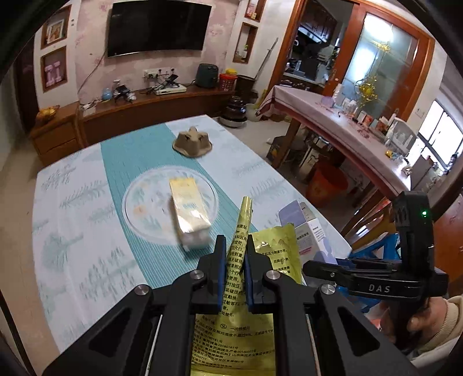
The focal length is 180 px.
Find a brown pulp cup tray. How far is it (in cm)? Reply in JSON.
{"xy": [192, 142], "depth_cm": 42.7}
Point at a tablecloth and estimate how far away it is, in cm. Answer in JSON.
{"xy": [86, 231], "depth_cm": 25.0}
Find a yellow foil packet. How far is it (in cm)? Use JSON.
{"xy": [235, 326], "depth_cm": 8.4}
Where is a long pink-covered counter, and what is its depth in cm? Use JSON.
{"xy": [332, 121], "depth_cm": 85.6}
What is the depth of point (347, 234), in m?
1.25
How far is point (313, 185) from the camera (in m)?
1.32
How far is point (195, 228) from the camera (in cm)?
26.8
